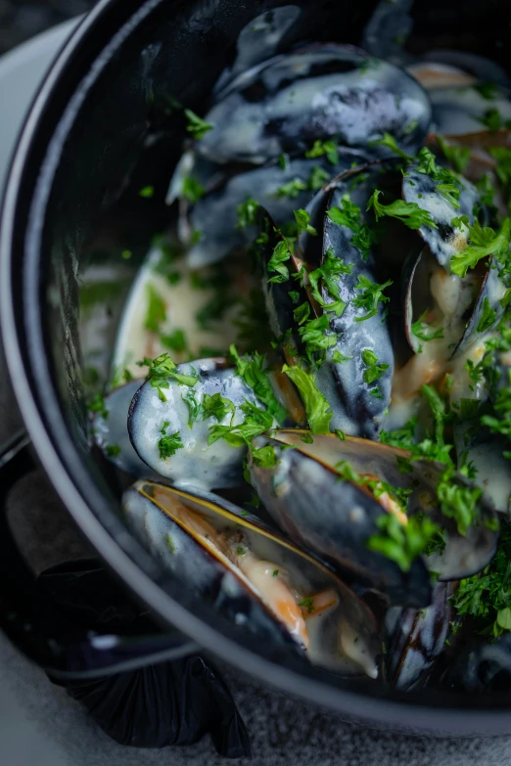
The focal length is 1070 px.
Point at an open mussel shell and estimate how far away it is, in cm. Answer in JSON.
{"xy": [254, 576], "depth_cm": 22.2}
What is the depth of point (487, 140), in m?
0.270
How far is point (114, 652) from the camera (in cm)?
19.3
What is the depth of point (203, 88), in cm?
25.8
